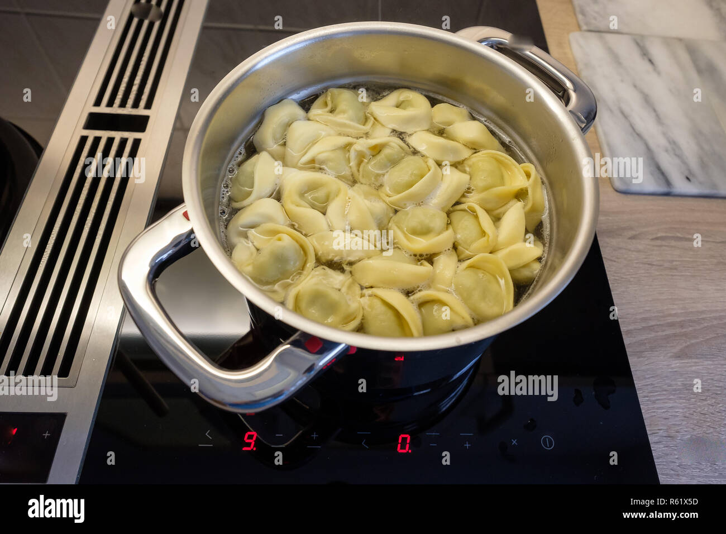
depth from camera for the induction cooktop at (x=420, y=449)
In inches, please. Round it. About 15 in.
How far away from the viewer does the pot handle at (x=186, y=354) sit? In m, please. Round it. About 0.30 m.
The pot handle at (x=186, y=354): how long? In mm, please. About 114 mm.
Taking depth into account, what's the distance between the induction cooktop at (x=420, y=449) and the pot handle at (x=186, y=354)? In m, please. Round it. About 0.17 m.
